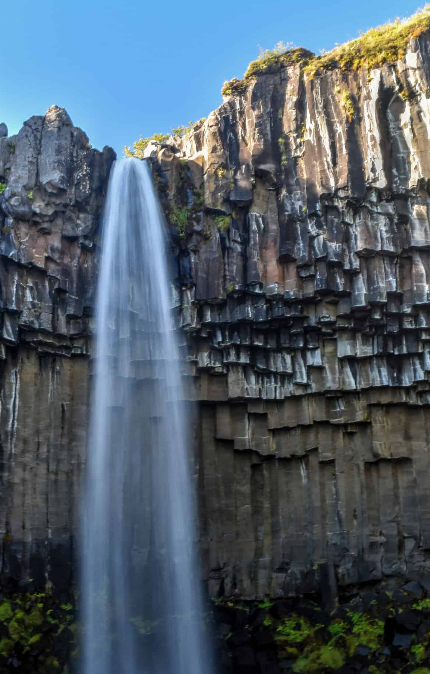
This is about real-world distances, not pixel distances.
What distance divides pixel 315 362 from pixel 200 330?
10.1ft

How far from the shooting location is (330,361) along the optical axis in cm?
2038

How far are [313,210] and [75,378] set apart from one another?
24.8 feet

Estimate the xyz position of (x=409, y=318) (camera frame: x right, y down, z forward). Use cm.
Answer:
(486, -46, 1978)

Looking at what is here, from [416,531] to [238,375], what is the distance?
592 centimetres

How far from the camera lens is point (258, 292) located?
800 inches

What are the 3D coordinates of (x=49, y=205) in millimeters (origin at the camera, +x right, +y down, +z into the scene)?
(-4236, -3377, 20718)

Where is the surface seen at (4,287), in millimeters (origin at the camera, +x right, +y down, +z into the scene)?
(-5118, -1206, 19595)

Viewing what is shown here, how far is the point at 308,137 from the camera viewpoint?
21.8 metres

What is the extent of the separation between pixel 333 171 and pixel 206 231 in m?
3.69

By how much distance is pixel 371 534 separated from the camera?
1961cm

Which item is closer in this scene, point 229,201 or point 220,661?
point 220,661

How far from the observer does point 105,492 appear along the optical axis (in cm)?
1982

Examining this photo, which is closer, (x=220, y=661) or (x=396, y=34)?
(x=220, y=661)

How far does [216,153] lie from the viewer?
22090 millimetres

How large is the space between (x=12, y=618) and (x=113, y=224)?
10216 millimetres

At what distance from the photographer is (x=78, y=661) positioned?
1746 centimetres

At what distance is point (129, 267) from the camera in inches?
833

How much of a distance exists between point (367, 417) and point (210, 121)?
9.33 metres

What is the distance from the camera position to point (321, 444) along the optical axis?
20.4 meters
